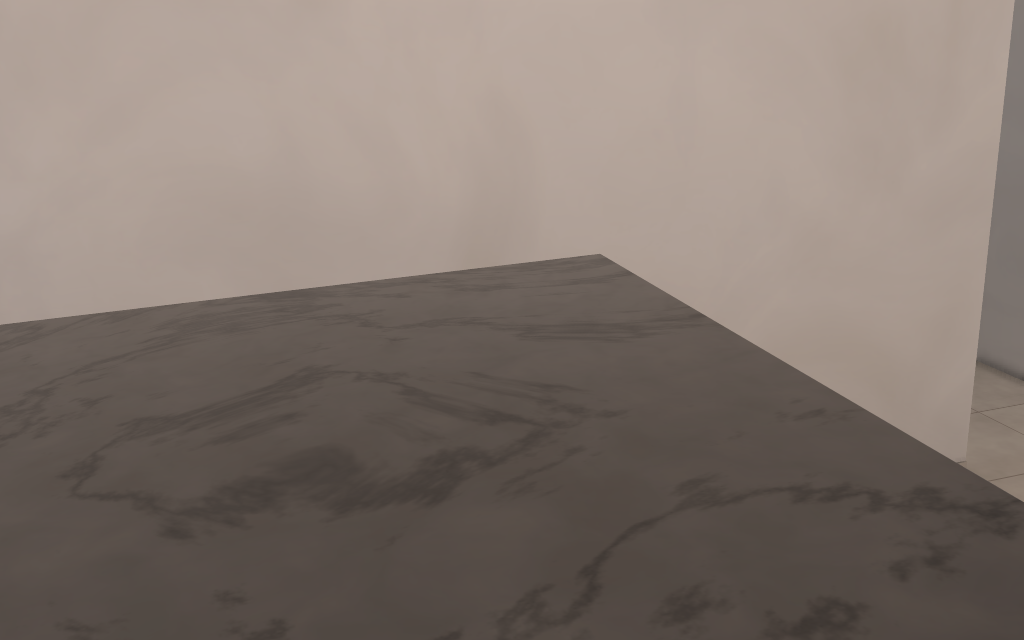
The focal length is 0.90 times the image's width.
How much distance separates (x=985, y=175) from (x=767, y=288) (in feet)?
1.574

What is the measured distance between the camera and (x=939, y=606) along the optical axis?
33.1cm

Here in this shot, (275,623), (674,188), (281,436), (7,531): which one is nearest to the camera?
(275,623)

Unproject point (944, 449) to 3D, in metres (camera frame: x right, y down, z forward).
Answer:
(0.884, 0.265, 1.901)

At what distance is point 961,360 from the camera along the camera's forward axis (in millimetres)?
1848

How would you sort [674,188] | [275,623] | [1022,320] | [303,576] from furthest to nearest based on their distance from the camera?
[1022,320] → [674,188] → [303,576] → [275,623]

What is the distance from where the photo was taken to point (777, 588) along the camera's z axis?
13.61 inches

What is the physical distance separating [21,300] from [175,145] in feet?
1.034

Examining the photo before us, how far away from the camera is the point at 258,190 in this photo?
1.389m

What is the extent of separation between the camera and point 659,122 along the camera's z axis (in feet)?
5.031

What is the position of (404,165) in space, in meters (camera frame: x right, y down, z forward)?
(-0.166, -0.239, 1.438)

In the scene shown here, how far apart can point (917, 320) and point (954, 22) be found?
1.793ft

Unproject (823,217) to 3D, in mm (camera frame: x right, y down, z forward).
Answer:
(559, -184, 1670)

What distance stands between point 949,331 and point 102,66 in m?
1.564

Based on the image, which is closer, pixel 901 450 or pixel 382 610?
pixel 382 610

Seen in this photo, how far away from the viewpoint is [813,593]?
34.2 centimetres

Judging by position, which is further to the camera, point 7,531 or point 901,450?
point 901,450

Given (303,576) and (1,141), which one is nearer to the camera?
(303,576)

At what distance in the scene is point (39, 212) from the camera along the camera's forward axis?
1315 mm

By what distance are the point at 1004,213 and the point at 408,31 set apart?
1810mm

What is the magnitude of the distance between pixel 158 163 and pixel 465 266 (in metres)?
0.486

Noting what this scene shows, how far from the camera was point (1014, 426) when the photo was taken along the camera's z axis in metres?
2.205

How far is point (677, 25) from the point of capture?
1496mm
